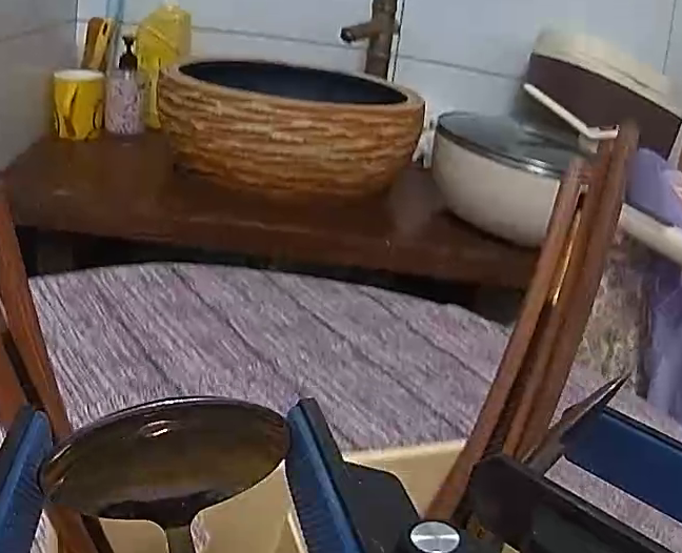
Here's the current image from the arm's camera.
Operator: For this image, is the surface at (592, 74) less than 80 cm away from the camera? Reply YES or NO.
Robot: NO
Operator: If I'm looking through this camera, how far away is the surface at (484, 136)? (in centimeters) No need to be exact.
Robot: 83 cm
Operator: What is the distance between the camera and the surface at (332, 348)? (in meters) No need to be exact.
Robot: 0.54 m
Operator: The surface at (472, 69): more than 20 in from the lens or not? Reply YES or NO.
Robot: YES
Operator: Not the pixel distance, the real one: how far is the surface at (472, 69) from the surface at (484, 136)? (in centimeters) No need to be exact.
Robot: 40 cm
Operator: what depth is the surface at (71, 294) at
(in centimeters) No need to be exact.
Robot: 52 cm
